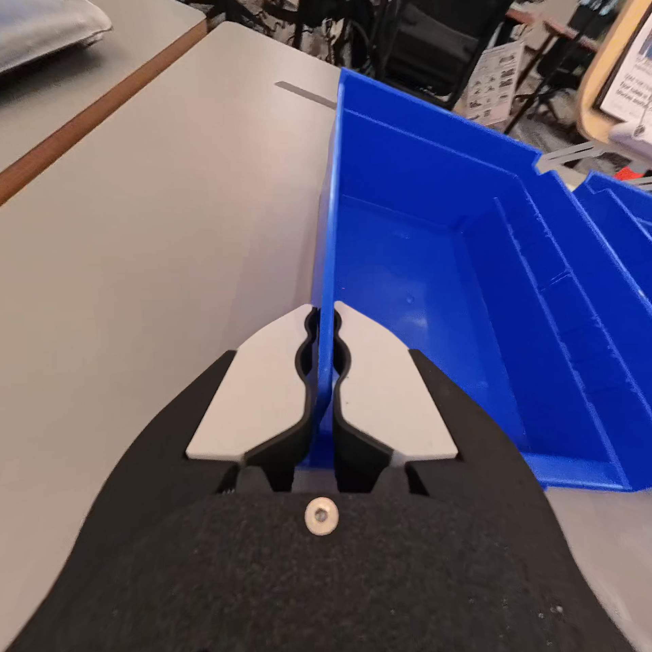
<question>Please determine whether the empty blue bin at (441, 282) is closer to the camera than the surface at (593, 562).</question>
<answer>nope</answer>
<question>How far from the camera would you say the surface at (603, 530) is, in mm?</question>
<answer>199 millimeters</answer>
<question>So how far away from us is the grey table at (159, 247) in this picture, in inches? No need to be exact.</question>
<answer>8 inches</answer>
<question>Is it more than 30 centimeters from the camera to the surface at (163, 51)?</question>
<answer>yep</answer>
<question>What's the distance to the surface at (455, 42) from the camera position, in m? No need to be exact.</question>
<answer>1.33 meters</answer>
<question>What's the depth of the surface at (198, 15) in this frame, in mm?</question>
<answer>466 millimeters</answer>
